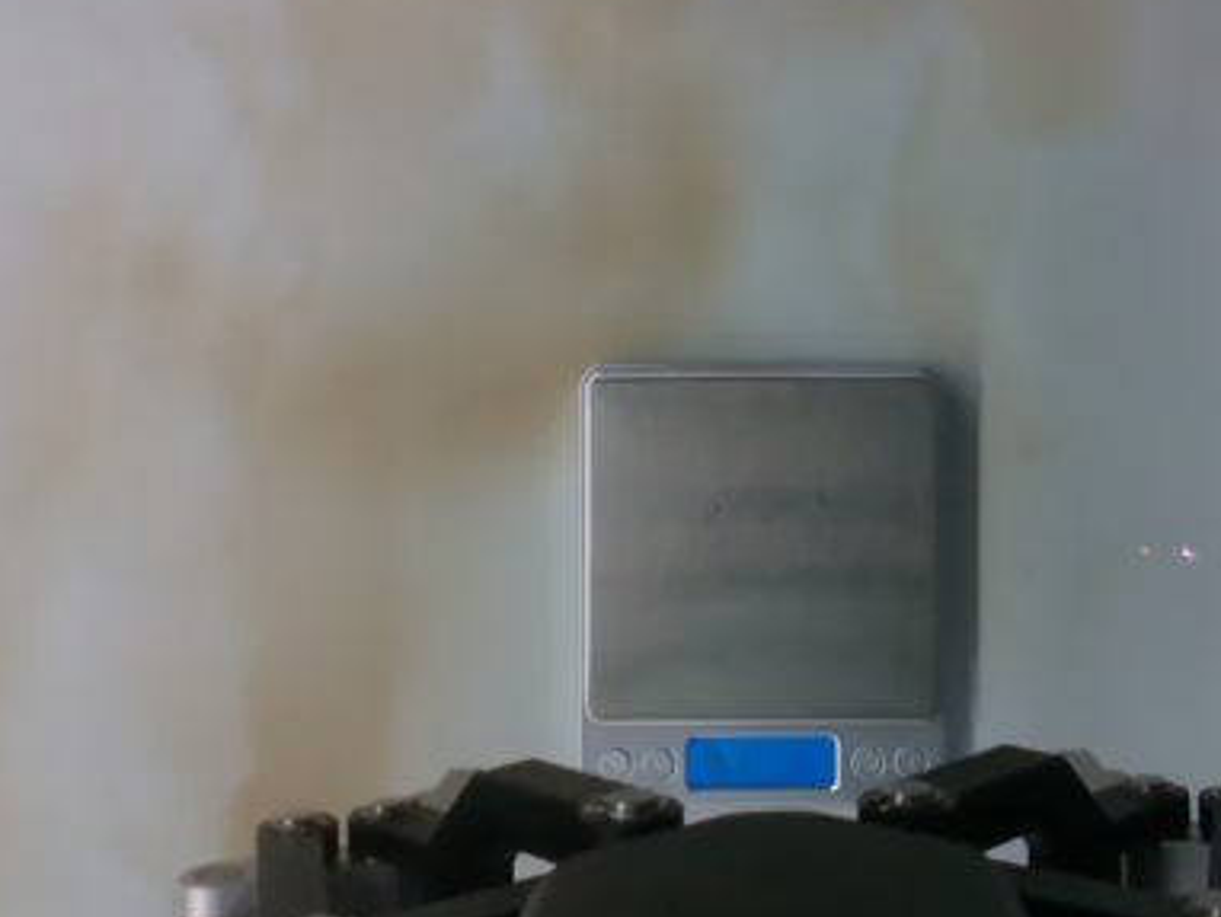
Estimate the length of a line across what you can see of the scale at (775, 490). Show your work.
Real span ~ 11.4 cm
Edges: (583, 589), (973, 589)
Apparent span = 973 - 583 = 390 px
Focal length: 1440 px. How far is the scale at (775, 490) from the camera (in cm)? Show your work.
Distance from the camera = focal length * real span / apparent span = 1440 * 11.4 / 390 = 42.1 cm
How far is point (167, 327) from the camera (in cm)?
42.3
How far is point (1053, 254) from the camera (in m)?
0.43
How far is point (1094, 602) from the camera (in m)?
0.43
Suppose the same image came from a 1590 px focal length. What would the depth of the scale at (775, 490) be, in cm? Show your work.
Distance from the camera = focal length * real span / apparent span = 1590 * 11.4 / 390 = 46.5 cm
